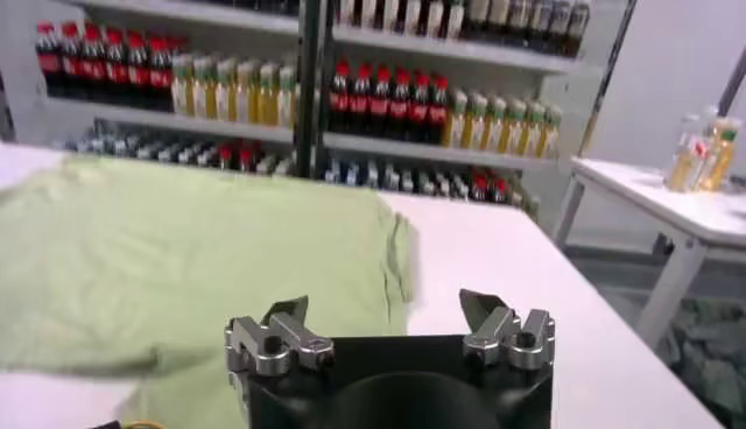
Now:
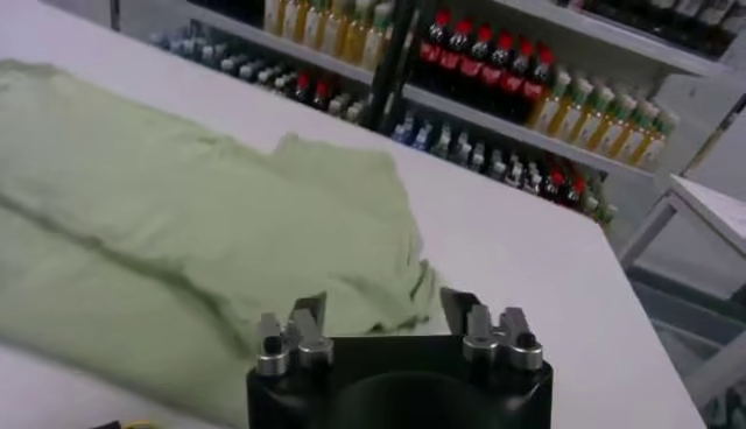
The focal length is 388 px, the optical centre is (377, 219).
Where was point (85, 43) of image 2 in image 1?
out of view
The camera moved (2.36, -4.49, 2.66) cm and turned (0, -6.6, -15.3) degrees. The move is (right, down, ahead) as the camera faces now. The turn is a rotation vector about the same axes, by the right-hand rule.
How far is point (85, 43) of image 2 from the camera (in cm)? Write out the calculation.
In image 1: out of view, so can't triangulate
Depth by eye ≈ 60.9 cm
